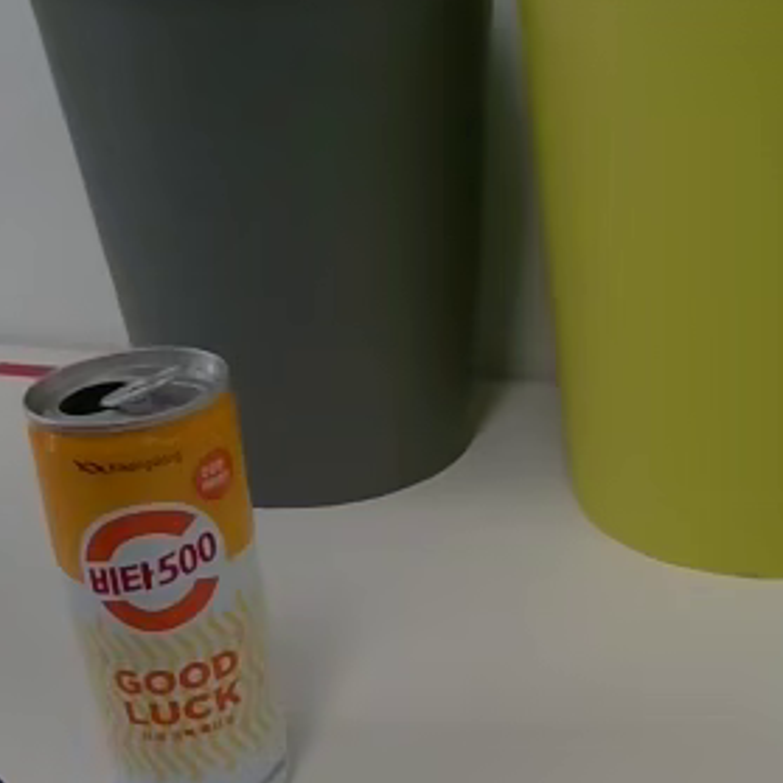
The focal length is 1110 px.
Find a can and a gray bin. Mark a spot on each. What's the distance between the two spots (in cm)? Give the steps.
Can: at (164, 590), depth: about 27.7 cm
Gray bin: at (279, 211), depth: about 42.7 cm
Gap across the image: about 13.3 cm
Depth gap = 42.7 - 27.7 = 15.0 cm
Distance = sqrt(gap across the image^2 + depth gap^2) = sqrt(13.3^2 + 15.0^2) = 20.0 cm
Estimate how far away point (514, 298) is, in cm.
60.2
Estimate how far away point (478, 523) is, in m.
0.480
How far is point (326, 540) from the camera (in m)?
0.475
